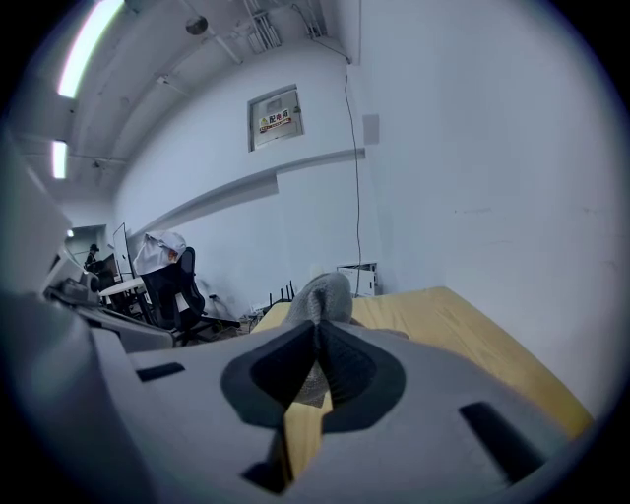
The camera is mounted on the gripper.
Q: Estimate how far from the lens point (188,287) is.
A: Around 109.2 cm
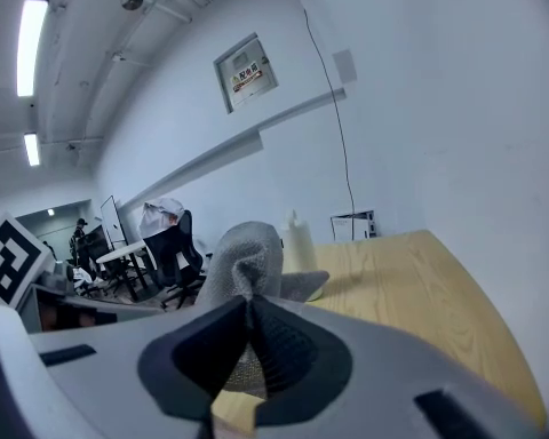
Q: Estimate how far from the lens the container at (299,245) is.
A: Around 35.7 cm
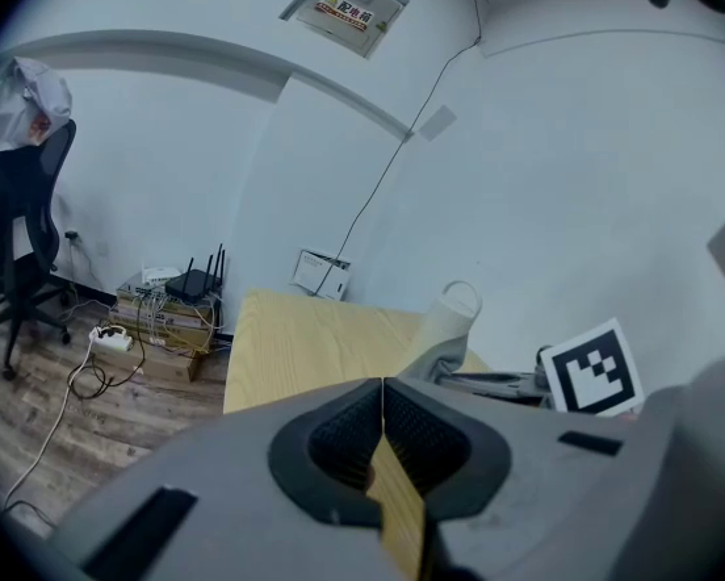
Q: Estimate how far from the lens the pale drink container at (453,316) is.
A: Around 21.7 cm
